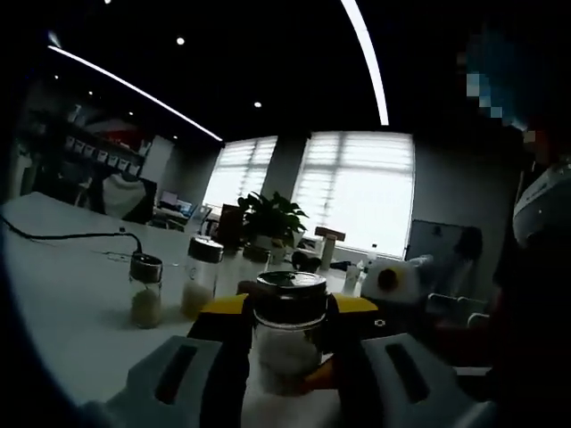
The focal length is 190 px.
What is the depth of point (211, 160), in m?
4.289
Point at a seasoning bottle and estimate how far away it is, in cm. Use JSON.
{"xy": [290, 309], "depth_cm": 9.3}
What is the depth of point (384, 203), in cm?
223.1
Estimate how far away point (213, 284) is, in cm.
25.2
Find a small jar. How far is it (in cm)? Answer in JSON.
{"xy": [205, 251], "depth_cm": 24.1}
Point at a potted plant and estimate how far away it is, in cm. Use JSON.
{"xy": [272, 223], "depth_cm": 96.5}
